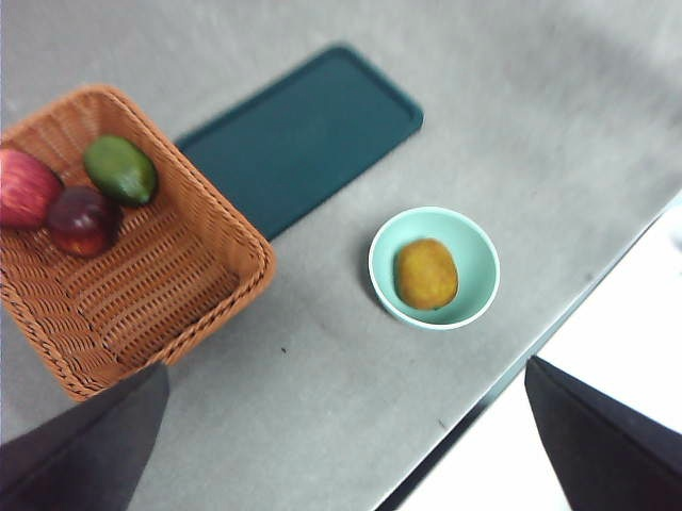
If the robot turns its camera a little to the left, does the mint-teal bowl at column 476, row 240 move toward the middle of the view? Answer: No
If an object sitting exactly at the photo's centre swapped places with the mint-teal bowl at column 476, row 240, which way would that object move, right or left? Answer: Right
